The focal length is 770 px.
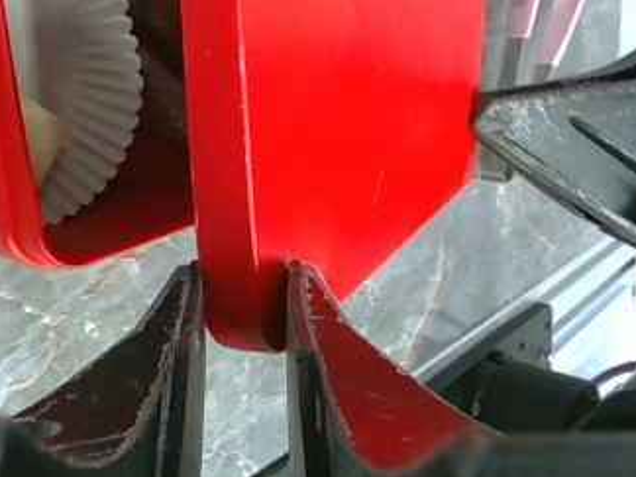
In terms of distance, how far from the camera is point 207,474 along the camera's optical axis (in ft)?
1.02

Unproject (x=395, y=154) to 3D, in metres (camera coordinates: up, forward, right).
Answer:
(0.024, 0.219, 0.022)

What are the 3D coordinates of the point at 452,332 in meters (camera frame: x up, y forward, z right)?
(-0.054, 0.461, 0.077)

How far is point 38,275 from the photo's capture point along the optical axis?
0.771 feet

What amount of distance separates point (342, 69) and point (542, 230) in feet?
1.31

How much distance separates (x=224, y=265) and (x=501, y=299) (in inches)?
15.29

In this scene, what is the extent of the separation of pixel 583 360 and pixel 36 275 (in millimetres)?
517

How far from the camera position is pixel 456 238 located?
44.8 cm

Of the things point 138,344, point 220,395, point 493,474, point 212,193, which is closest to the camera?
point 493,474

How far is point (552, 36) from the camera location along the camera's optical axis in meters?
0.48

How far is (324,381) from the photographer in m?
0.09

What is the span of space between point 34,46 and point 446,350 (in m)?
0.32

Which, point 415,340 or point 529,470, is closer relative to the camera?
point 529,470

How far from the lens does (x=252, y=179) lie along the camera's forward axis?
142 millimetres

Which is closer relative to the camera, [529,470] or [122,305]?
[529,470]

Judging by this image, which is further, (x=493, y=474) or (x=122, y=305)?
(x=122, y=305)

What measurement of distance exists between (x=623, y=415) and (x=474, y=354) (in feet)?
0.32

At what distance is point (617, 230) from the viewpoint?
0.980ft

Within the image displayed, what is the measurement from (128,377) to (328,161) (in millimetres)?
95

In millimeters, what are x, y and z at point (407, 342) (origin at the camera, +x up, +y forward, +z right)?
(-55, 422, 47)

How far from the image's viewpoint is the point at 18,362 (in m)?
0.23

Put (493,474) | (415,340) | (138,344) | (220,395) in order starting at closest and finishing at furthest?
1. (493,474)
2. (138,344)
3. (220,395)
4. (415,340)

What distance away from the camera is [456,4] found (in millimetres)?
254
